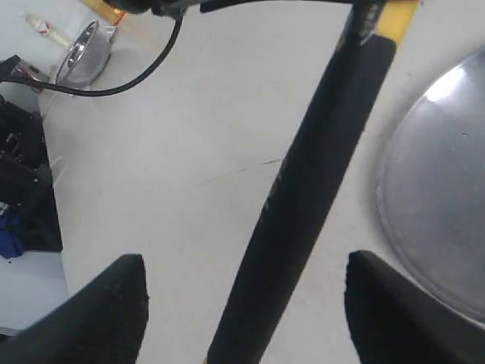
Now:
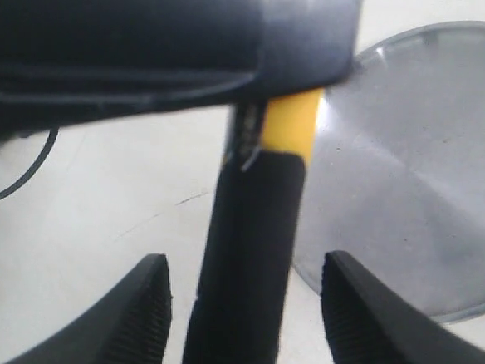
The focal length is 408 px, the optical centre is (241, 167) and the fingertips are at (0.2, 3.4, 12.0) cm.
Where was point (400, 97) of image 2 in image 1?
out of view
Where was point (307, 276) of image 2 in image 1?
[407, 261]
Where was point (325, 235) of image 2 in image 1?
[435, 224]
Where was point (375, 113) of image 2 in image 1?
out of view
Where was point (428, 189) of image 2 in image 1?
out of view
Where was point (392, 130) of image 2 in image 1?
out of view
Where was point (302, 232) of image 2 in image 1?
[408, 215]
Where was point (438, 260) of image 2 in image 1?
out of view
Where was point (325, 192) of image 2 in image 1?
[440, 180]
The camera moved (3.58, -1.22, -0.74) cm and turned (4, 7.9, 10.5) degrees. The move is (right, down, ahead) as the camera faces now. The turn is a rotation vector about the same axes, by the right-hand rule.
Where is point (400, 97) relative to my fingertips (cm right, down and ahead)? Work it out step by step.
In image 1: out of view, so can't triangulate
Depth ≈ 30.6 cm
Right of the camera = (x − centre x) × depth / focal length = (400 − 241) × 30.6 / 408 = 11.9 cm
Down from the camera = (y − centre y) × depth / focal length = (97 − 167) × 30.6 / 408 = -5.2 cm
From the fingertips = (right, down, depth) − fingertips = (11.9, -5.2, 30.6) − (0.2, 3.4, 12.0) = (11.7, -8.6, 18.6) cm
Between the fingers? no
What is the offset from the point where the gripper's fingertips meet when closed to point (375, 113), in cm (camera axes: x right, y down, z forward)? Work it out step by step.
In image 1: out of view, so can't triangulate
Depth ≈ 31.4 cm
Right of the camera = (x − centre x) × depth / focal length = (375 − 241) × 31.4 / 408 = 10.3 cm
Down from the camera = (y − centre y) × depth / focal length = (113 − 167) × 31.4 / 408 = -4.2 cm
From the fingertips = (right, down, depth) − fingertips = (10.3, -4.2, 31.4) − (0.2, 3.4, 12.0) = (10.1, -7.6, 19.4) cm
Between the fingers? no
